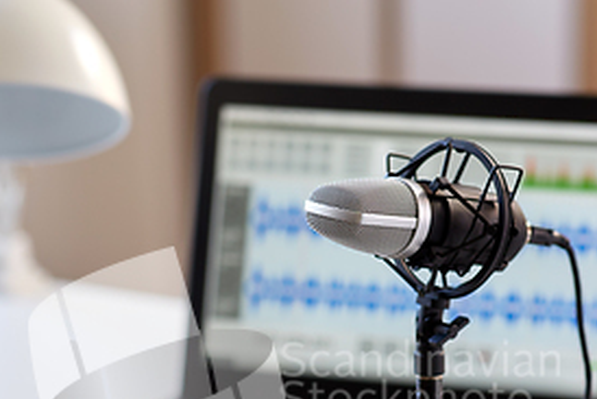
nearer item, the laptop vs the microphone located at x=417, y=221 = The microphone.
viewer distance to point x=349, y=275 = 1.25 m.
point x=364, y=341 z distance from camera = 1.25 m.
